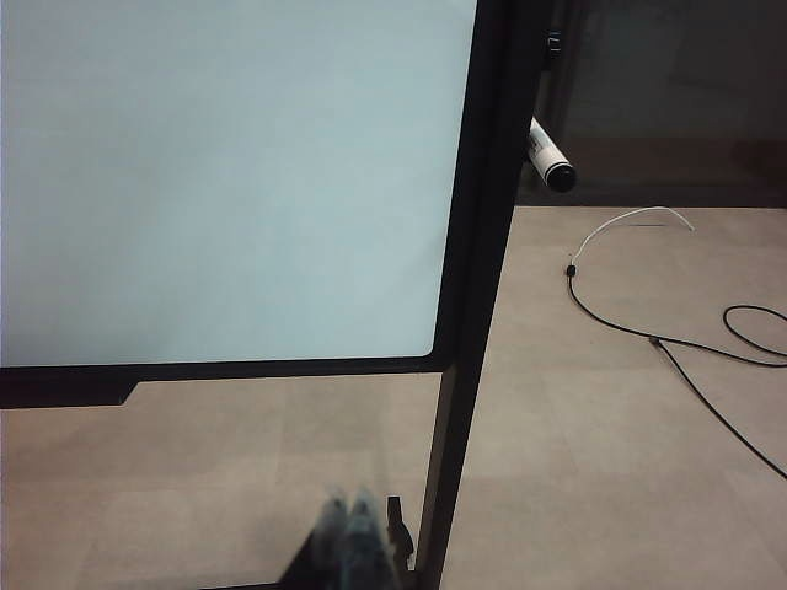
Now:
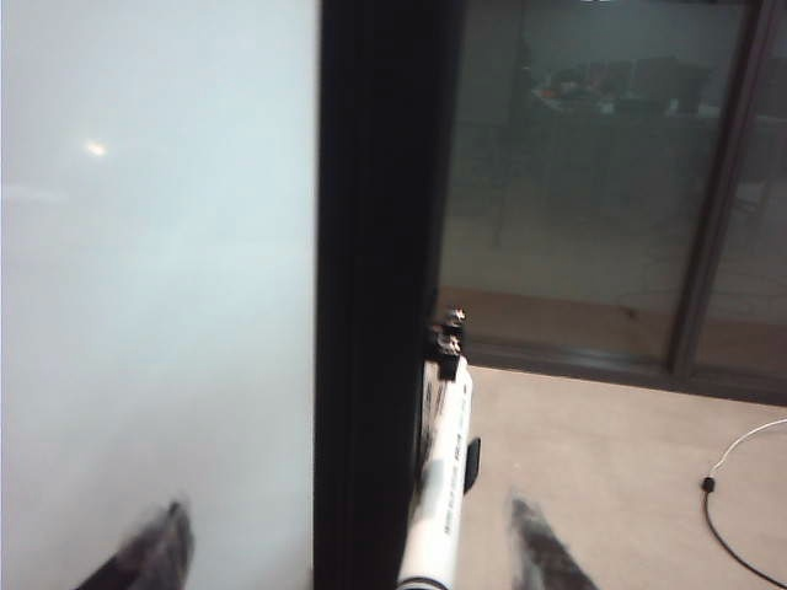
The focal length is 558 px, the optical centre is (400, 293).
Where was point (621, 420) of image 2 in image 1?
hidden
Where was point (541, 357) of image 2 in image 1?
hidden
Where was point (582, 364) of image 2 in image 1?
hidden
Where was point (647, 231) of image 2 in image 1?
hidden
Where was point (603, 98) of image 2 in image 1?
out of view
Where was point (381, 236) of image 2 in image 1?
out of view
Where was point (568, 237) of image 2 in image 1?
hidden
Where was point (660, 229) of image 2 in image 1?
hidden
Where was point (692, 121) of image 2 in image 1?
out of view
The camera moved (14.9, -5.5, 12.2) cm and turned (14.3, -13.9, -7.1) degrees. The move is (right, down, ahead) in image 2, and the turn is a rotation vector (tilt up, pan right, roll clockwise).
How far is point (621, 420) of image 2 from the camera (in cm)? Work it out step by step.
In image 1: hidden, so can't triangulate
Depth ≈ 183.0 cm
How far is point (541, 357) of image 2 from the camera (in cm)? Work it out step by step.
In image 1: hidden, so can't triangulate
Depth ≈ 192.7 cm
